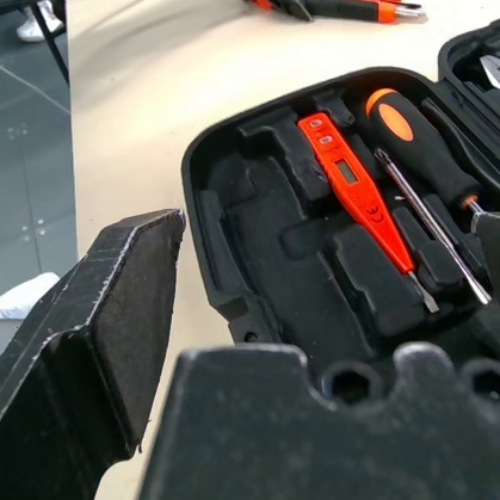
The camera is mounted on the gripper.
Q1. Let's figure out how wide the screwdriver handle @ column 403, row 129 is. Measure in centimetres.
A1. 2.3 centimetres.

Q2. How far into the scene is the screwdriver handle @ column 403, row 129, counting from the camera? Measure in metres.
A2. 0.238 metres.

